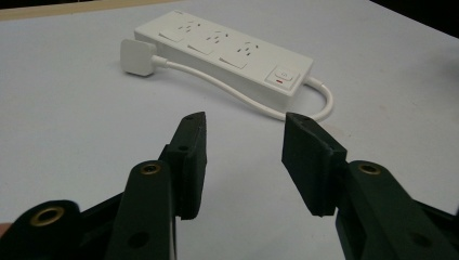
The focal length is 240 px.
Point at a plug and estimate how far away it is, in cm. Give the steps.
Location: (138, 51)
Edge pixels: (137, 74), (139, 41)
Size in pixels = sqrt((139 - 137)^2 + (74 - 41)^2) = 33 px
Actual size: about 3.5 cm
Distance = focal length * actual size / size in pixels = 240 * 3.5 / 33 = 25.5 cm
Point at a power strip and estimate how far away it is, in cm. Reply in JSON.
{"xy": [263, 69], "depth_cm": 25.8}
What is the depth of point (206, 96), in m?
0.258
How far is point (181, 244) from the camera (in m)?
0.156
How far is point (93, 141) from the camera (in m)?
0.205
